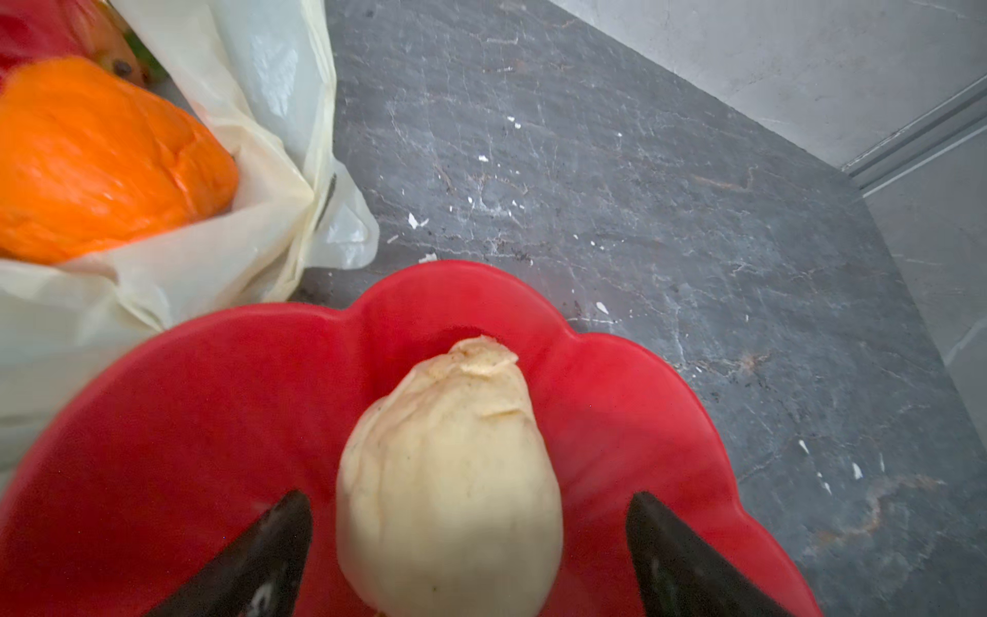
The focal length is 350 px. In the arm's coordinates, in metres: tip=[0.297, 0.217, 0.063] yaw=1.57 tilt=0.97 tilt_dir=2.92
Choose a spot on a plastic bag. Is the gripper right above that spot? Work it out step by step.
Plastic bag: pixel (244, 54)
Where the gripper would land: (468, 506)
Gap right in the picture ≈ -0.089 m
Gap up in the picture ≈ 0.141 m
Picture right, in the arm's axes = (cos(yaw), sin(yaw)) = (cos(1.57), sin(1.57)) = (0.001, 1.000)
Picture up, in the arm's axes = (-sin(yaw), cos(yaw)) = (-1.000, 0.001)
Move = gap right × picture right + gap up × picture up = -0.089 × (0.001, 1.000) + 0.141 × (-1.000, 0.001) = (-0.141, -0.089) m
Goal = tip + move = (0.297, 0.217) + (-0.141, -0.089) = (0.156, 0.128) m
Distance to move = √((-0.141)² + (-0.089)²) = 0.167 m
Lined up (within 0.02 m)? 0.167 ≥ 0.02, so no
